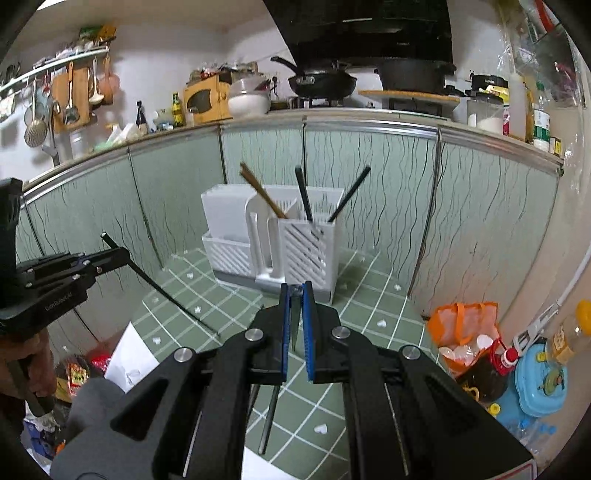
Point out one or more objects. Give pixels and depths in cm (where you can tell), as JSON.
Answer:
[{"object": "grey-clad knee", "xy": [92, 406]}, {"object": "orange bag", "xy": [464, 325], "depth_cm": 49.2}, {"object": "utensil holder", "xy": [273, 240], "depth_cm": 34.2}, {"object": "blue container", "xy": [539, 384]}]

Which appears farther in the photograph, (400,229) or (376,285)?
(400,229)

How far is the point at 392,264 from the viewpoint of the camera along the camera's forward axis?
2.457ft

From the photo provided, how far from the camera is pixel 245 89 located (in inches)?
30.83

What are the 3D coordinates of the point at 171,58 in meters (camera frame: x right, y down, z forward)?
(-0.806, -1.170, 0.984)

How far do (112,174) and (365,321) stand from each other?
33.99 inches

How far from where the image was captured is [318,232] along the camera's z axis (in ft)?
1.012

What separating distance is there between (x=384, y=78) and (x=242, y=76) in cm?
78.1

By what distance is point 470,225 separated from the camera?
518mm

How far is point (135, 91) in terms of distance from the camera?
2.918ft

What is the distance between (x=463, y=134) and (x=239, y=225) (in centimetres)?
60.3

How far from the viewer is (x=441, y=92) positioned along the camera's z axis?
582mm

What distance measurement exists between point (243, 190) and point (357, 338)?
0.337 metres

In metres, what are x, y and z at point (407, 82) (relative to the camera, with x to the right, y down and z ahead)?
(0.421, -0.566, 0.618)

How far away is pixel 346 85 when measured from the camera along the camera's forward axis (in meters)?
0.813

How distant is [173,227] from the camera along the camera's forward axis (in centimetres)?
87.3

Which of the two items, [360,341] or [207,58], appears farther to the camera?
[207,58]

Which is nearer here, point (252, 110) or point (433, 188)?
point (433, 188)
